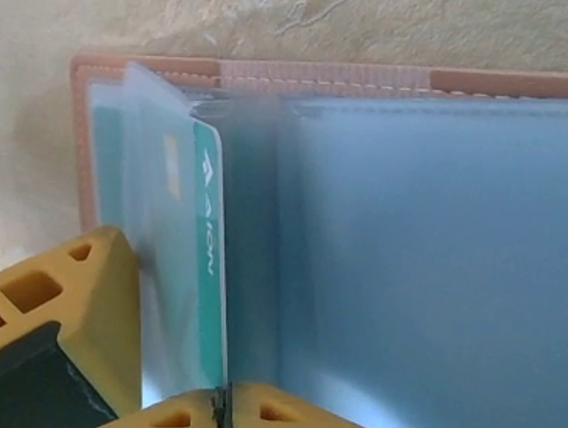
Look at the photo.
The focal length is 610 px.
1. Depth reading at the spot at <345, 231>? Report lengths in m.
0.102 m
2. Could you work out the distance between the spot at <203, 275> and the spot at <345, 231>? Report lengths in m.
0.026 m
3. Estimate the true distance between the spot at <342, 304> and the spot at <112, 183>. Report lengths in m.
0.073 m
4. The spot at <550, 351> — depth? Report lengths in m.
0.084 m
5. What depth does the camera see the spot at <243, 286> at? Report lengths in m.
0.113 m
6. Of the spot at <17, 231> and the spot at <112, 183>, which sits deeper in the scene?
The spot at <17, 231>
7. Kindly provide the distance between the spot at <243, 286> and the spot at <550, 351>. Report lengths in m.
0.051 m
